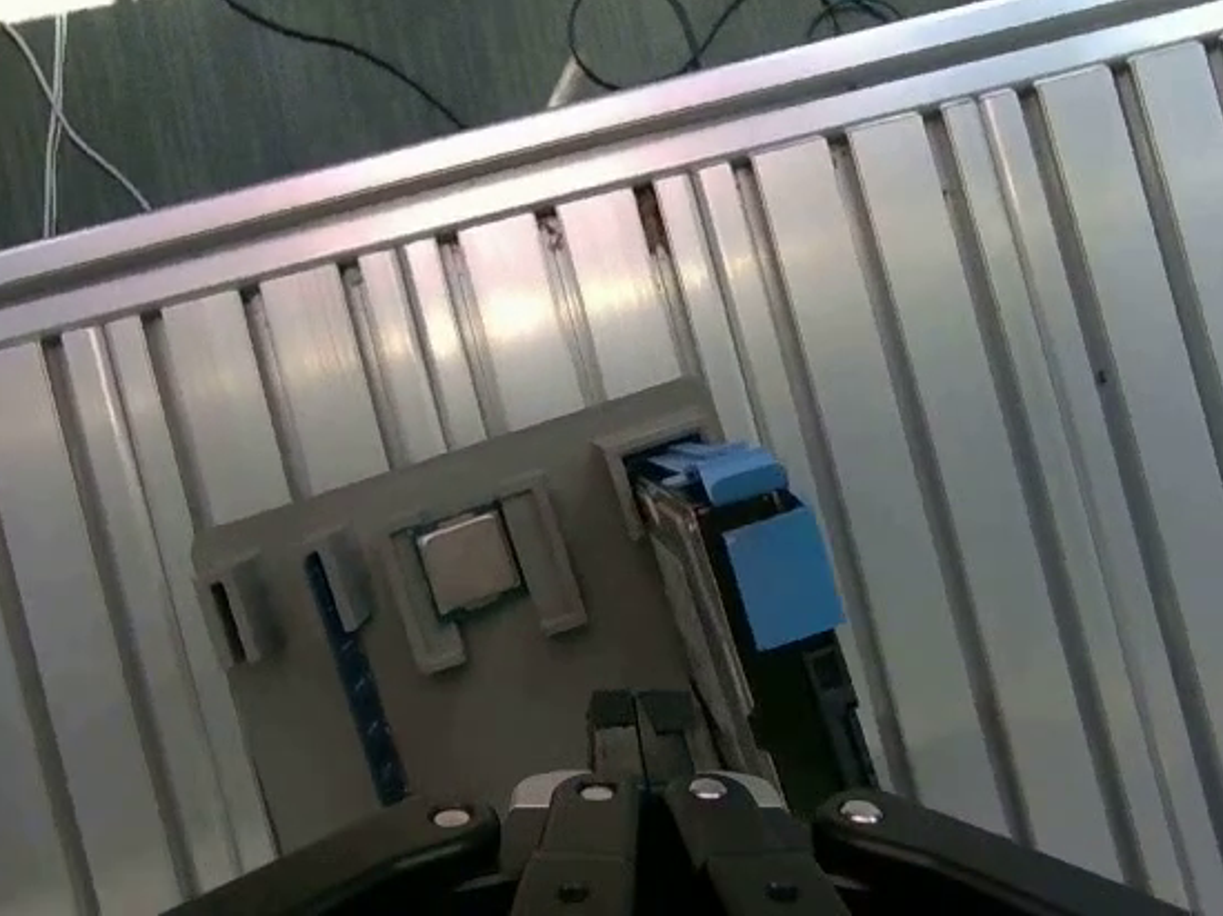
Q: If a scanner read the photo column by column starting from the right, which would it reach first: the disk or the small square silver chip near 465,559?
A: the disk
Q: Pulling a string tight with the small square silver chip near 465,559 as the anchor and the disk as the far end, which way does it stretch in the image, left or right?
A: right
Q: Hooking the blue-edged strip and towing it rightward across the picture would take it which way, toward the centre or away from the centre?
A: toward the centre
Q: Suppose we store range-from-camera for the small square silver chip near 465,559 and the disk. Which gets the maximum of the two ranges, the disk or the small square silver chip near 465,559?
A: the small square silver chip
